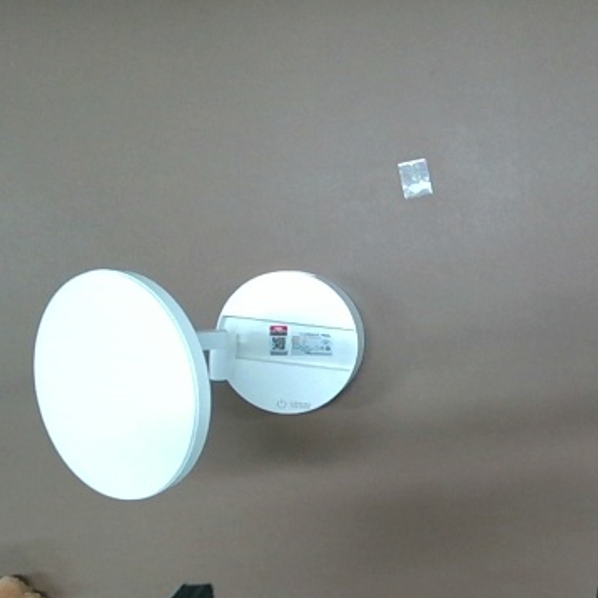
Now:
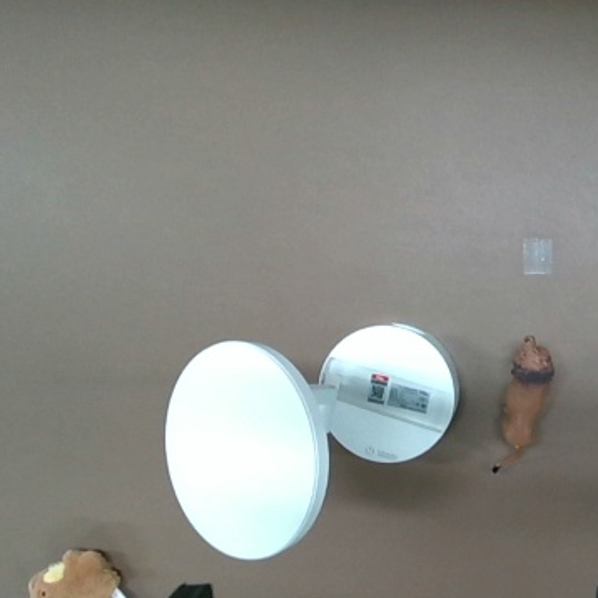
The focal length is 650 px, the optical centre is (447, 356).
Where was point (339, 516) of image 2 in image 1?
[265, 480]
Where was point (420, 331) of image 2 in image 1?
[311, 274]
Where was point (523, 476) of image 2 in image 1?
[443, 403]
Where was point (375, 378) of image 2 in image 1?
[273, 330]
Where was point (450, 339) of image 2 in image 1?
[343, 278]
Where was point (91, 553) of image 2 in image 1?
[6, 579]
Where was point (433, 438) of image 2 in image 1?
[343, 378]
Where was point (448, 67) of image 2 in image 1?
[289, 3]
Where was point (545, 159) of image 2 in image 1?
[404, 80]
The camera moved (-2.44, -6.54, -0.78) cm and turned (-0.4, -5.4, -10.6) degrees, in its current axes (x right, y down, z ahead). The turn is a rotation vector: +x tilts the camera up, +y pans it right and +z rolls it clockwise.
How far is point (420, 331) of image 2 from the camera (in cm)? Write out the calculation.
In image 1: (311, 274)
Lens distortion: small
Without the rotation = (311, 274) rotated by (0.4, 5.4, 10.6) degrees = (391, 253)
Parallax in y = 253 − 331 = -78 px
Pixels from centre = 253 − 356 = -103 px
Depth = (focal length × move down − pixels from centre × move ahead) / parallax = (650 × (-6.54) − (-103) × (-0.78)) / (-78) = (-4251 − 80.34) / (-78) = -4331.34 / (-78) = 55.5 cm
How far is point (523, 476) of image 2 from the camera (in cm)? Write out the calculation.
In image 1: (443, 403)
Lens distortion: small
Without the rotation = (443, 403) rotated by (0.4, 5.4, 10.6) degrees = (496, 403)
Parallax in y = 403 − 476 = -73 px
Pixels from centre = 403 − 356 = 47 px
Depth = (focal length × move down − pixels from centre × move ahead) / parallax = (650 × (-6.54) − 47 × (-0.78)) / (-73) = (-4251 − (-36.66)) / (-73) = -4214.34 / (-73) = 57.7 cm
